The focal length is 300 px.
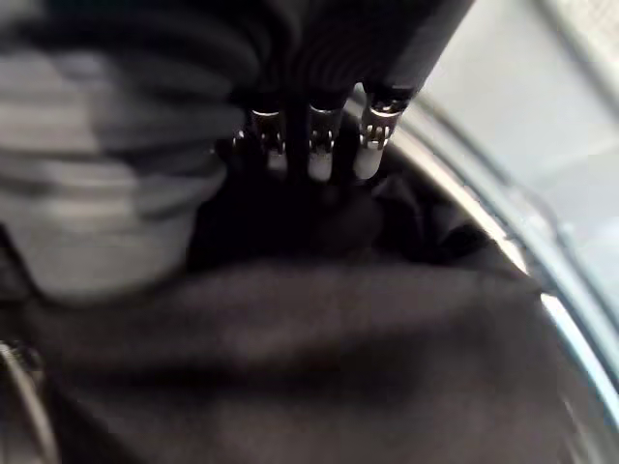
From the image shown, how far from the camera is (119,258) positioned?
0.229 feet

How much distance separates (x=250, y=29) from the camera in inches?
1.66

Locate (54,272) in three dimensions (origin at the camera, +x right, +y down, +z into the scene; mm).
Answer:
(-54, 6, 69)

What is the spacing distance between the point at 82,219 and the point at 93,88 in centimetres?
2.8

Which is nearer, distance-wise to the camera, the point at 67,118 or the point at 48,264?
the point at 67,118

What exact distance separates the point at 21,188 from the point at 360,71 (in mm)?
63

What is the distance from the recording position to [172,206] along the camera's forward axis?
6.5cm

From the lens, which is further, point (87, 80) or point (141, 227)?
point (141, 227)

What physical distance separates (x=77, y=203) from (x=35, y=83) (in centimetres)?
2.2

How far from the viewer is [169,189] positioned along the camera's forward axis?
0.062 meters

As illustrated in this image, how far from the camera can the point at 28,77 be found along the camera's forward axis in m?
0.041

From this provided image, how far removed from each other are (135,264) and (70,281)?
1.5 cm

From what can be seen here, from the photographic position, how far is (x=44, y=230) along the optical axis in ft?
0.200

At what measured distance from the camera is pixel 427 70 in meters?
0.057

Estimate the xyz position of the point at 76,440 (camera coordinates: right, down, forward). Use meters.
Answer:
(-0.047, 0.042, 0.065)

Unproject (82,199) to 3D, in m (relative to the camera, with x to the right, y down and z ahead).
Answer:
(-0.040, -0.008, 0.057)

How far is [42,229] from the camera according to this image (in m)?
0.061

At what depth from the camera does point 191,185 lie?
0.064m

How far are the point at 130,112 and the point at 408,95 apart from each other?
5.4 cm
